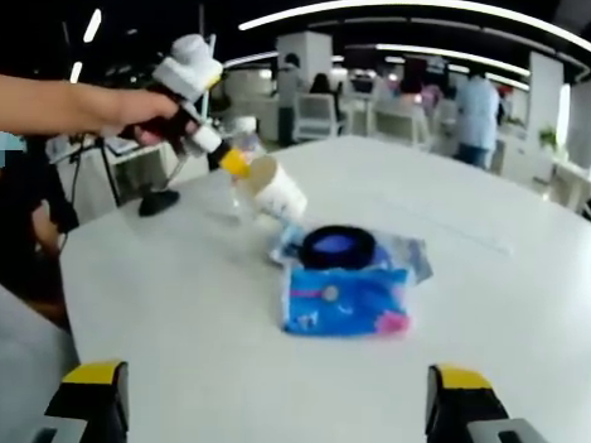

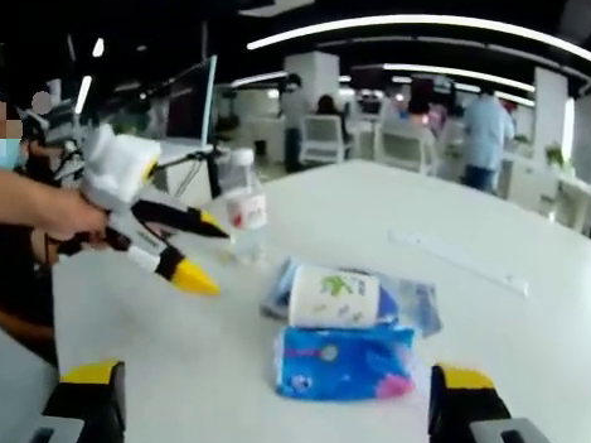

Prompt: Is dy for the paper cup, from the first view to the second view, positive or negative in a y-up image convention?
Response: Negative.

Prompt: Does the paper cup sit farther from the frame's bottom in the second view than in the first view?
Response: No.

